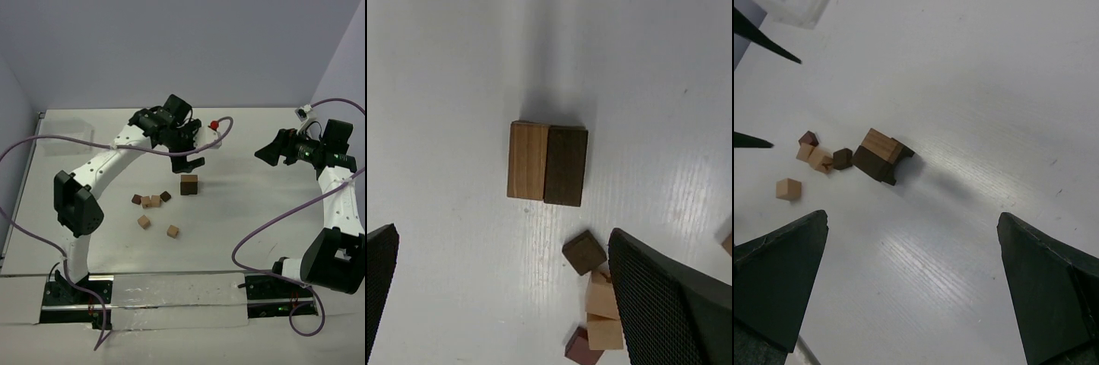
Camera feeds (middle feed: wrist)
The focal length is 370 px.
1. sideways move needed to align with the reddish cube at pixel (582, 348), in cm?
7 cm right to line up with the reddish cube at pixel (582, 348).
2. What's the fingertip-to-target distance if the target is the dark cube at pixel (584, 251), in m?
About 0.19 m.
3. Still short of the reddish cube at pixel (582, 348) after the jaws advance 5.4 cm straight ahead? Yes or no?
no
